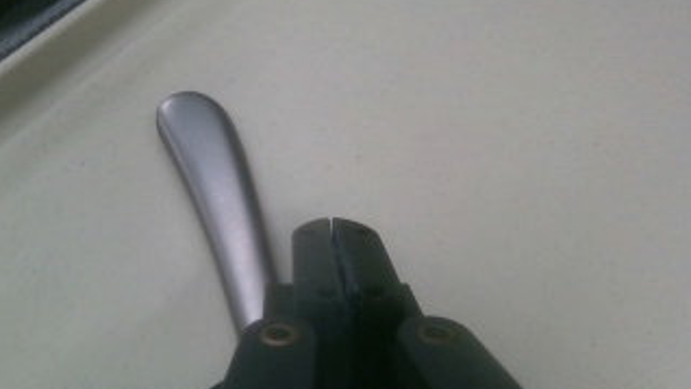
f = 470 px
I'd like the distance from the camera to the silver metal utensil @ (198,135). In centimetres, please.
12.1 cm.
